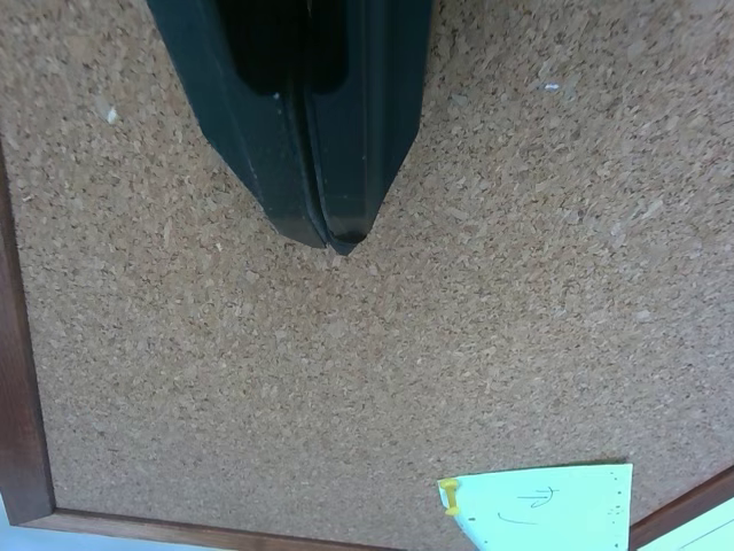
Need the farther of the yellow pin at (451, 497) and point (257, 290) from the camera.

the yellow pin at (451, 497)

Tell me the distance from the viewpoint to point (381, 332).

13.0 centimetres

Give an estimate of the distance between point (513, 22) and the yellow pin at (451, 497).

18.2 centimetres

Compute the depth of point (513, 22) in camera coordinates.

8.1 centimetres

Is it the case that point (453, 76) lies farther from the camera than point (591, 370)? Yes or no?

no

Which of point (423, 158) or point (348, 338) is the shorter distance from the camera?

point (423, 158)

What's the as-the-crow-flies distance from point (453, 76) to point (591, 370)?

10.4 centimetres

